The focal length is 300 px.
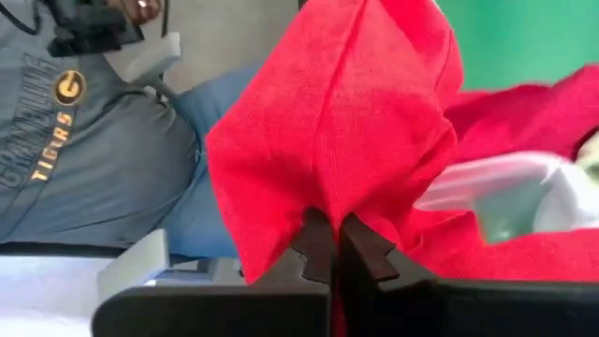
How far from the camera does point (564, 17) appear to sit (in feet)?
1.039

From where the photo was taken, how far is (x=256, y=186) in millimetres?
111

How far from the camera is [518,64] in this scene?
0.329 metres

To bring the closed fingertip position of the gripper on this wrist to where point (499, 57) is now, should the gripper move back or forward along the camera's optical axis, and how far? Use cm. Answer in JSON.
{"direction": "forward", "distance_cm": 23.2}

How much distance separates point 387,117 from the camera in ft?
0.349

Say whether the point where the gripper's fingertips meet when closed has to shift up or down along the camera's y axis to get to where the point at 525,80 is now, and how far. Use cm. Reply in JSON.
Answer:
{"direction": "up", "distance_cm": 11.4}

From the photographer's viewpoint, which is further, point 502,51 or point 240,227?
point 502,51

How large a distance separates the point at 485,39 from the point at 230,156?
376 millimetres

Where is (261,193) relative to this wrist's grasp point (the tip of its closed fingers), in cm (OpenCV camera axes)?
(-2.5, -1.0, 0.2)

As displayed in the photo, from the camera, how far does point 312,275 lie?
61mm

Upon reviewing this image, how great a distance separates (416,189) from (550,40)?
0.320 meters

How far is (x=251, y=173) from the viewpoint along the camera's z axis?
0.109 meters

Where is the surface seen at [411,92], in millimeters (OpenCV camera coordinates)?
(38, -27, 106)

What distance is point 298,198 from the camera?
109 mm

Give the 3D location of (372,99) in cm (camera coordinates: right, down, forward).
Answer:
(2.4, -2.4, 10.3)

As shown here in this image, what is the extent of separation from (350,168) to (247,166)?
0.036m

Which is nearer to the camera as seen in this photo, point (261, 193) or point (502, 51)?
point (261, 193)

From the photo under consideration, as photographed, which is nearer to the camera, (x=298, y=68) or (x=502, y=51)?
(x=298, y=68)

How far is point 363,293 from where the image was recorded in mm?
69

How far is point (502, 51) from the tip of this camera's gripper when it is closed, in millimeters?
353

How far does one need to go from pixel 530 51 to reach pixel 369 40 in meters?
0.324

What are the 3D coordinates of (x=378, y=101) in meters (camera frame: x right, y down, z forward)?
(0.026, -0.023, 0.104)

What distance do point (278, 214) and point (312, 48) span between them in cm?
6.0

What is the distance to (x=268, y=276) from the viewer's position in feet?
0.198

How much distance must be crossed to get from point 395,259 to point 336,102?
2.09 inches
